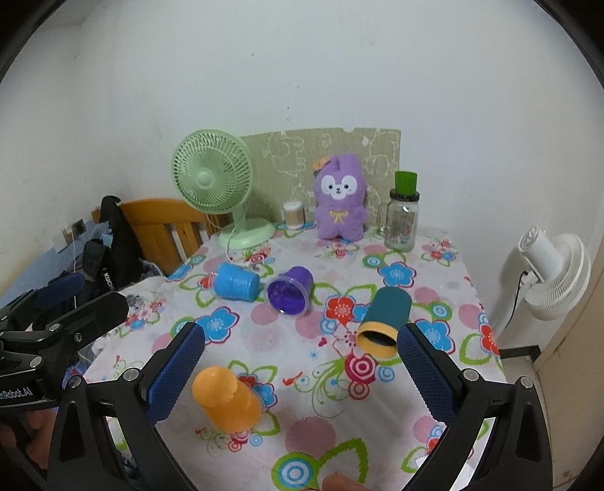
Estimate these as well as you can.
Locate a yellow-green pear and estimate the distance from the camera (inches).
No yellow-green pear visible
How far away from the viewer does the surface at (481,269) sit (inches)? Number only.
24.5
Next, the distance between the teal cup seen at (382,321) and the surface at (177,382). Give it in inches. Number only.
10.5
